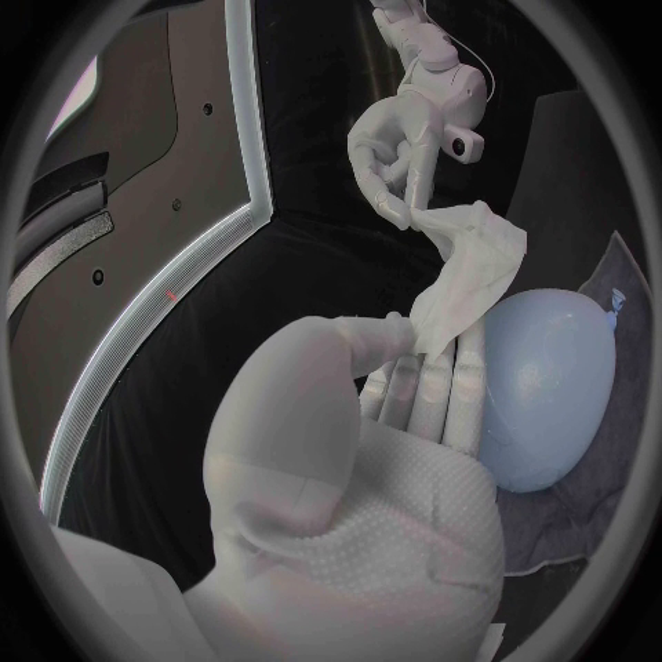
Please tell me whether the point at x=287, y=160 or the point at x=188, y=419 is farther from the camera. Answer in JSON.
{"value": "point at x=287, y=160"}
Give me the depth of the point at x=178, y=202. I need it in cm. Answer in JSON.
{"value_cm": 82}
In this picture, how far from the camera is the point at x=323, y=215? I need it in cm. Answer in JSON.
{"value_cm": 132}
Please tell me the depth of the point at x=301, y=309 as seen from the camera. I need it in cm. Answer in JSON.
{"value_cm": 100}
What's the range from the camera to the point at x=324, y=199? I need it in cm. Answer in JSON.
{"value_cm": 123}
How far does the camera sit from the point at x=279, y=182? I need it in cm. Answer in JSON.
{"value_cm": 130}
